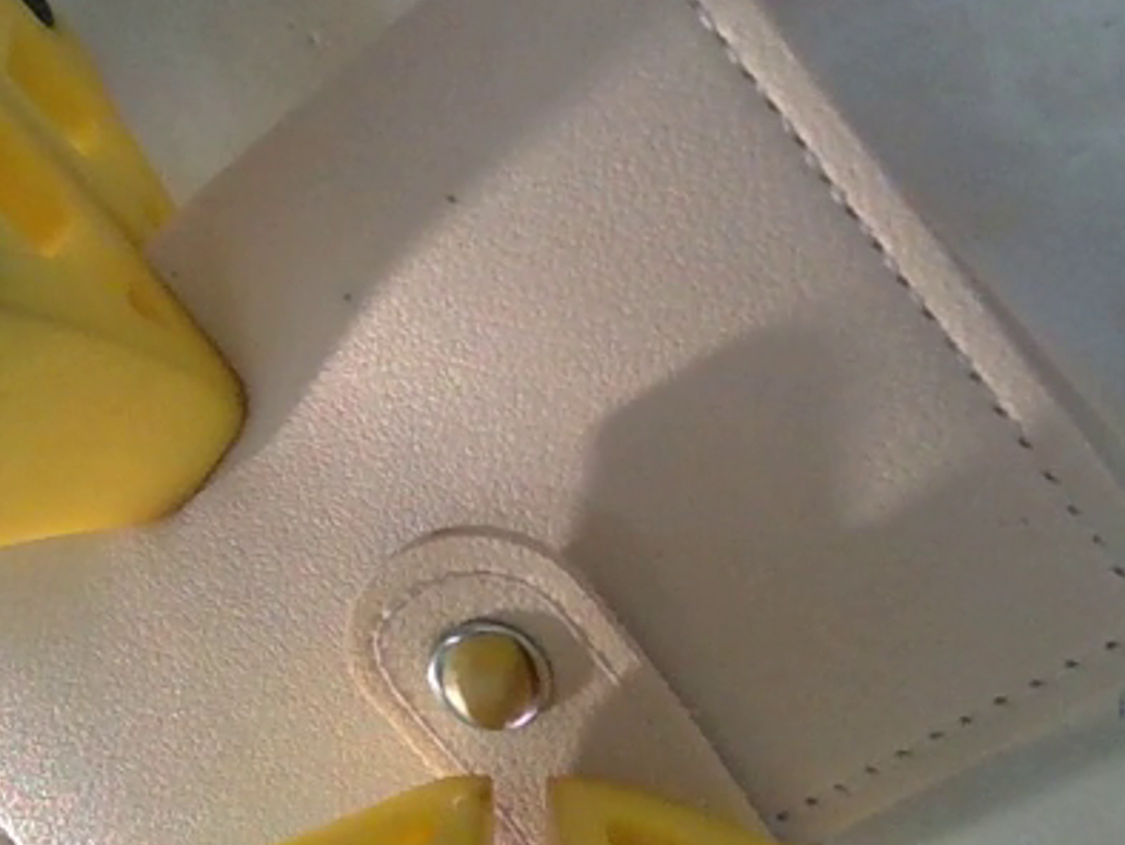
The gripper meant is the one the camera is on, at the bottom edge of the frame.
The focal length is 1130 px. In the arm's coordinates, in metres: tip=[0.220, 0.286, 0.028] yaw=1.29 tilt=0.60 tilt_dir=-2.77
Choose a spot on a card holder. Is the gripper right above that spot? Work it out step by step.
Card holder: pixel (743, 284)
Spot straight below the gripper: (595, 766)
Error right in the picture ≈ 0.020 m
Error up in the picture ≈ 0.044 m
Picture right, in the arm's axes = (cos(yaw), sin(yaw)) = (cos(1.29), sin(1.29)) = (0.277, 0.961)
Picture up, in the arm's axes = (-sin(yaw), cos(yaw)) = (-0.961, 0.277)
Move = error right × picture right + error up × picture up = 0.020 × (0.277, 0.961) + 0.044 × (-0.961, 0.277) = (-0.037, 0.031) m
Goal = tip + move = (0.220, 0.286) + (-0.037, 0.031) = (0.183, 0.317) m
Distance to move = √((-0.037)² + 0.031²) = 0.048 m
Lined up (within 0.02 m)? 0.048 ≥ 0.02, so no
